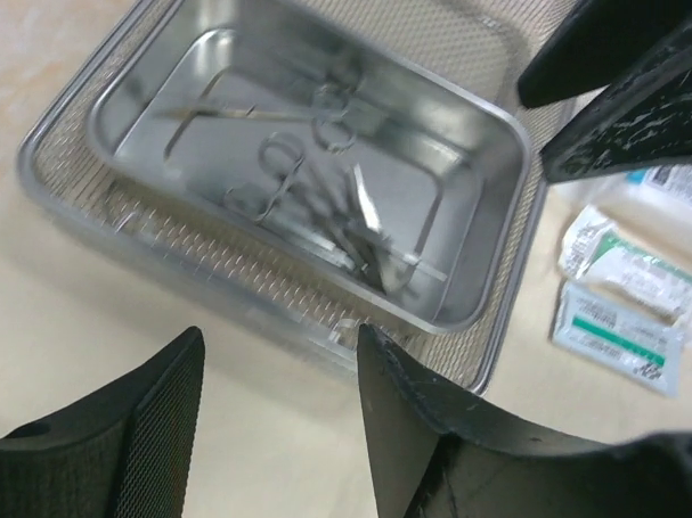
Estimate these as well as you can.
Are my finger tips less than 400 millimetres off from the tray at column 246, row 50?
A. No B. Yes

B

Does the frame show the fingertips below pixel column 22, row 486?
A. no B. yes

A

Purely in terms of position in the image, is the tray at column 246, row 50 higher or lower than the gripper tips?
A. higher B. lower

A

